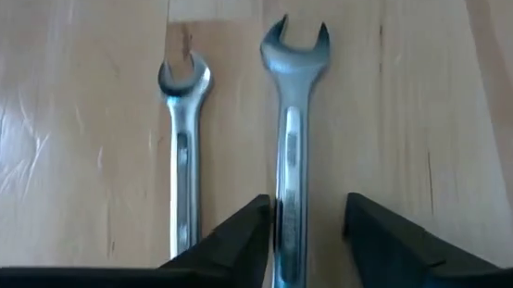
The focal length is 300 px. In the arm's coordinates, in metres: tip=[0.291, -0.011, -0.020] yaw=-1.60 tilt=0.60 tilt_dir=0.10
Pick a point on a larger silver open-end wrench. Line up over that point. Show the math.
Larger silver open-end wrench: at (291, 144)
Going straight down, the gripper lands at: (312, 207)
Gap right in the picture ≈ -0.007 m
Gap up in the picture ≈ 0.020 m
Picture right, in the arm's axes = (cos(yaw), sin(yaw)) = (cos(-1.60), sin(-1.60)) = (-0.029, -1.000)
Picture up, in the arm's axes = (-sin(yaw), cos(yaw)) = (1.000, -0.029)
Move = gap right · picture right + gap up · picture up = -0.007 · (-0.029, -1.000) + 0.020 · (1.000, -0.029) = (0.020, 0.006) m
Goal = tip + move = (0.291, -0.011) + (0.020, 0.006) = (0.311, -0.005) m
Distance to move = √(0.020² + 0.006²) = 0.021 m
Lined up before the move (within 0.02 m)? 0.021 ≥ 0.02, so no
